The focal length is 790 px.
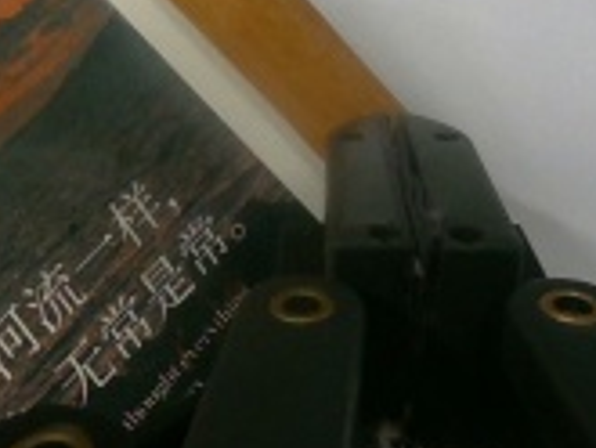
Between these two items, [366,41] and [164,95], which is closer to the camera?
[164,95]

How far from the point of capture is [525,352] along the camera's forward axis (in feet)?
0.225

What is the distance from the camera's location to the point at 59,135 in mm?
94

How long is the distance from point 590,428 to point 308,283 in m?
0.029

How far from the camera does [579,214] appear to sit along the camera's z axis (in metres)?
0.136

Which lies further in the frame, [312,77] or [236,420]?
[312,77]

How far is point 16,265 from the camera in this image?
0.301 feet

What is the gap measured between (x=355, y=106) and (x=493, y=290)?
0.125ft

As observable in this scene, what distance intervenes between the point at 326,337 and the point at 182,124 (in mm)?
40

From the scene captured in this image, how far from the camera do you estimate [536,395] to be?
0.066 m

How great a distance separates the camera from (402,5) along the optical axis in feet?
0.525

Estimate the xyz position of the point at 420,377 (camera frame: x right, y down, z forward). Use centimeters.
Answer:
(1.2, 1.5, 8.0)

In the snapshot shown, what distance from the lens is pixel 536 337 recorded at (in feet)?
0.226

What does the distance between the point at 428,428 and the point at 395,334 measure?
11 mm

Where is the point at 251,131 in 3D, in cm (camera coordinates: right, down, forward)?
(-0.6, -1.2, 10.1)

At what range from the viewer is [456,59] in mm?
153

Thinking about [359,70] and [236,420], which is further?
[359,70]

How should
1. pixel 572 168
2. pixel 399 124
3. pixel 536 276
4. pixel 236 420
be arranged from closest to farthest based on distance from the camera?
pixel 236 420, pixel 536 276, pixel 399 124, pixel 572 168

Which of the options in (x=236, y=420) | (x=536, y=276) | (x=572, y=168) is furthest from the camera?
(x=572, y=168)

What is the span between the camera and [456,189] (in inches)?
3.41

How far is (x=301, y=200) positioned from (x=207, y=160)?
13 mm

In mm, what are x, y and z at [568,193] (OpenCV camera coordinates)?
(48, -6, 138)
